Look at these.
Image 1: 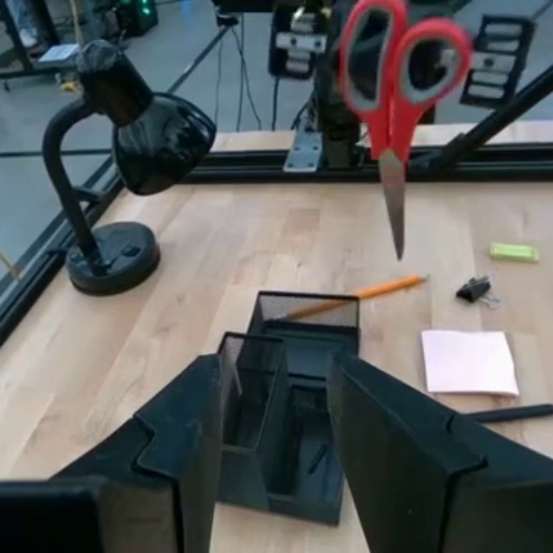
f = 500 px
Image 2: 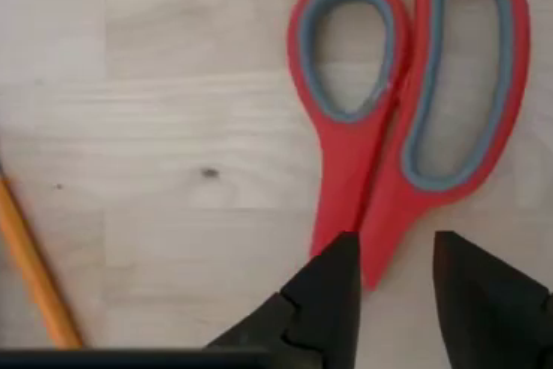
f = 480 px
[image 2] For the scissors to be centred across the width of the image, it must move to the left.
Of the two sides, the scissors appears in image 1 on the right.
